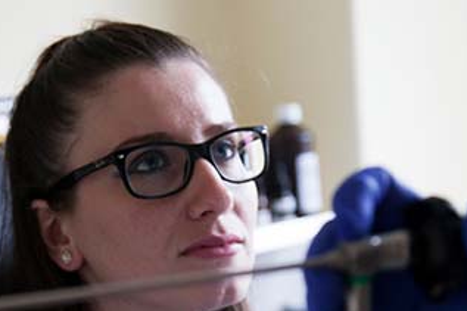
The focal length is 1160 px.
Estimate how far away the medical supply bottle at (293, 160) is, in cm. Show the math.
Edge pixels: (286, 103), (295, 216)
True size ≈ 21.3 cm
Apparent size = √((295 - 286)² + (216 - 103)²) = 113 px
Depth = focal length · true size / apparent size = 1160 · 21.3 / 113 = 218.7 cm
